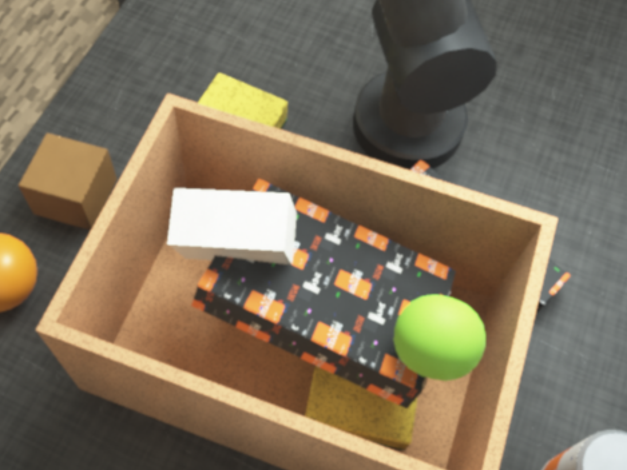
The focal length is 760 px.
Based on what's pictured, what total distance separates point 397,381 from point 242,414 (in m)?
0.138

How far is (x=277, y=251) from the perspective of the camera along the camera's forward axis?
0.639m

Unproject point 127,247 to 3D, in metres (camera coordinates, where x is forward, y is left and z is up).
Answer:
(0.725, 0.180, -0.012)

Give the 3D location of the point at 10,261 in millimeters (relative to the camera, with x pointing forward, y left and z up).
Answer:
(744, 304, -26)

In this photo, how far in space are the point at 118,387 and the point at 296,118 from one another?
40.6 centimetres

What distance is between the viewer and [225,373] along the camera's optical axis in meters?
0.773

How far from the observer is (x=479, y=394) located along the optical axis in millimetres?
703

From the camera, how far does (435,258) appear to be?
80.0 centimetres

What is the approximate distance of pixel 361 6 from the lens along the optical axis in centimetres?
102.3

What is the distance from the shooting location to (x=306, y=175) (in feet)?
2.449

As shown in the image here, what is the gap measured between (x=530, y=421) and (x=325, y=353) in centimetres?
25.2

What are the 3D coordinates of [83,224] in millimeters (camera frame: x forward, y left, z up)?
(834, 257, 11)

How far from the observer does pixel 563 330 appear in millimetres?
823

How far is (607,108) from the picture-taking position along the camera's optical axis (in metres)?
0.966

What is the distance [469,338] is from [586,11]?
62.3 centimetres

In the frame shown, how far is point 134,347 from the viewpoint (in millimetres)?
779
